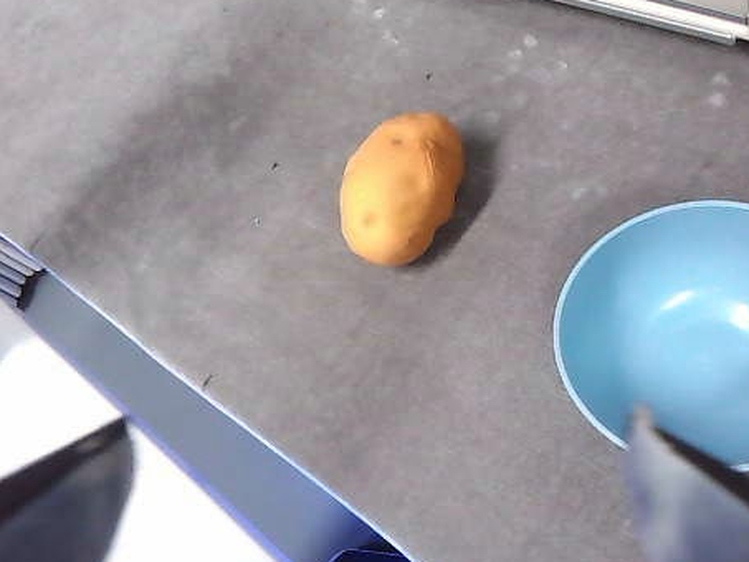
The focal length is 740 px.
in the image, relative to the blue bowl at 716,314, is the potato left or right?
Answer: left
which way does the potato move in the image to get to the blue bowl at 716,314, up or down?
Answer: down
